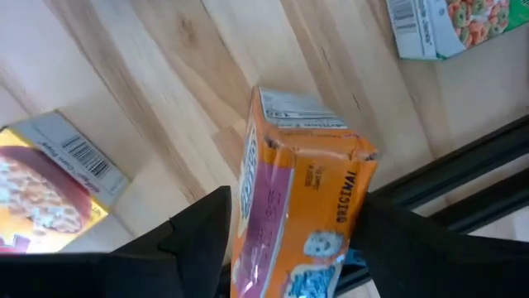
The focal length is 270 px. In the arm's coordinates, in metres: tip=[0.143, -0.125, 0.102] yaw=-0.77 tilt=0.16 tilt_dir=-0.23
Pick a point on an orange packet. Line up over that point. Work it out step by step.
Orange packet: pixel (309, 165)
Where the gripper would land: (291, 198)
Offset right in the picture ≈ 0.001 m
Offset up in the picture ≈ 0.020 m
Picture right, in the arm's axes = (cos(yaw), sin(yaw)) = (cos(-0.77), sin(-0.77)) = (0.718, -0.696)
Picture up, in the arm's axes = (-sin(yaw), cos(yaw)) = (0.696, 0.718)
Move = offset right * picture right + offset up * picture up = 0.001 * (0.718, -0.696) + 0.020 * (0.696, 0.718) = (0.015, 0.014) m
Target = tip + move = (0.143, -0.125) + (0.015, 0.014) = (0.158, -0.111) m
Distance to move = sqrt(0.015^2 + 0.014^2) = 0.021 m
Lined up before the move (within 0.02 m)? 0.021 >= 0.02, so no
